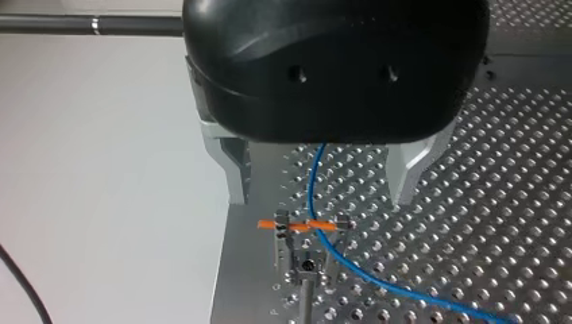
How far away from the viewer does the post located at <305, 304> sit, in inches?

Maybe 10 inches.

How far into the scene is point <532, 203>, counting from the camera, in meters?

Its depth is about 0.38 meters.

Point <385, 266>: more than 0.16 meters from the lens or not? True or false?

true

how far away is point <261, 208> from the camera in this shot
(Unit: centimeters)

I'd say 38 centimeters.

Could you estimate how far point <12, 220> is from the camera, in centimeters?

Point <12, 220> sits about 38 centimeters away.

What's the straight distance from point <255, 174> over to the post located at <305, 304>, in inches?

They're about 7 inches apart.

